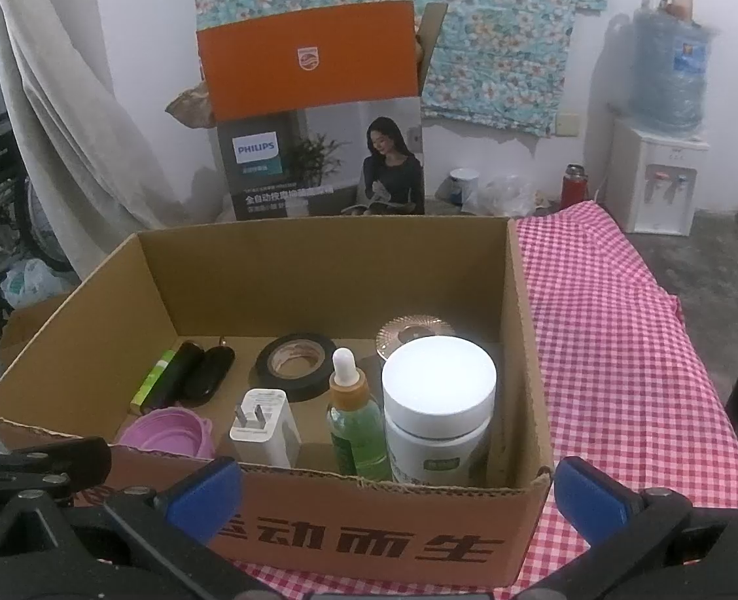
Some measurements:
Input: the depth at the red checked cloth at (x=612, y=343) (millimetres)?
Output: about 361mm
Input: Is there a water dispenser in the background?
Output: Yes, at the right.
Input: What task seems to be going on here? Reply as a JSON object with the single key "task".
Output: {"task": "picking up or placing small items in a cardboard box"}
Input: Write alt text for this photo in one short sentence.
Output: An open cardboard box of small household items sits on a checked cloth in front of a gripper.
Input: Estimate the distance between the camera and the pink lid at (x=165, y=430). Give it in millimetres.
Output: about 321mm
